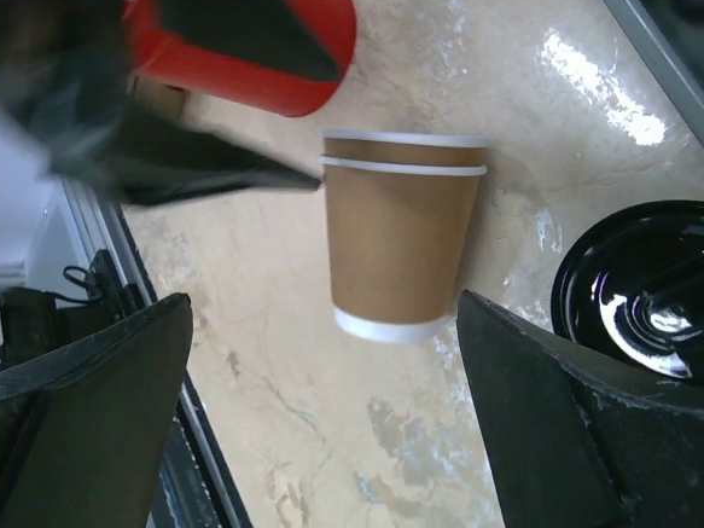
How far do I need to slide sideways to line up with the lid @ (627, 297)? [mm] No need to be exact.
130 to the right
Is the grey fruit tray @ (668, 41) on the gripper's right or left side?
right
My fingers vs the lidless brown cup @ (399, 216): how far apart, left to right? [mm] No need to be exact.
35 to the right
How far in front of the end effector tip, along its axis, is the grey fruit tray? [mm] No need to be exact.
74
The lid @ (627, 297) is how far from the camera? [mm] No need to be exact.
202
